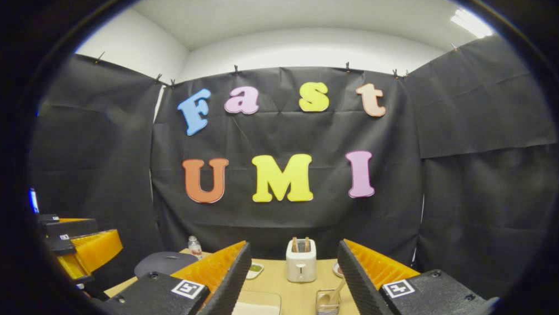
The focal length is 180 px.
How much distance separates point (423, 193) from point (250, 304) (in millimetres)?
1214

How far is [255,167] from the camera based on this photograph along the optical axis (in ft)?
3.552

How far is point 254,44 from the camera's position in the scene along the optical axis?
1.476 metres

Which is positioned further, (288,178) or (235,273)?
(288,178)

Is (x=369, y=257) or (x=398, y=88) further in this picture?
(x=398, y=88)

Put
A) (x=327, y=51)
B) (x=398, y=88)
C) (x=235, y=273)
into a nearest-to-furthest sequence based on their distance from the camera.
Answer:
(x=235, y=273) < (x=398, y=88) < (x=327, y=51)

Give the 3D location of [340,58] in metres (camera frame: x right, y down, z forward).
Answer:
(0.523, -1.040, 1.330)

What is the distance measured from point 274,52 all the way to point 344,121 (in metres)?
1.011

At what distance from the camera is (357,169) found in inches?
39.84

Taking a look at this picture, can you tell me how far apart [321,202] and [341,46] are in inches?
66.59

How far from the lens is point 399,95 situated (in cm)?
110.7

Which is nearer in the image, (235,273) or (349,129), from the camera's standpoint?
(235,273)

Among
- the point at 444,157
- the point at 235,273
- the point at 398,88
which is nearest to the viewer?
the point at 235,273

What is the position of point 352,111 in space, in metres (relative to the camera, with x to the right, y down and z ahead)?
(0.489, -0.368, 1.127)

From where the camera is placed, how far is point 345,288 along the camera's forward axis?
1.614ft

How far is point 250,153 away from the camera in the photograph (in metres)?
1.101

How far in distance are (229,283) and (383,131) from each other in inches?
48.57

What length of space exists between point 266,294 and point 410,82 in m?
1.835

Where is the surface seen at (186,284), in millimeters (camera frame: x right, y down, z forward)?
(-50, 71, 59)

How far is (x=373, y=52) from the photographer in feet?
4.416

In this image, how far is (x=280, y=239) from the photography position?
3.135 feet

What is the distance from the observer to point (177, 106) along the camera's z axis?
1.063 m

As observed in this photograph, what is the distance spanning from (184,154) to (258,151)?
486 mm
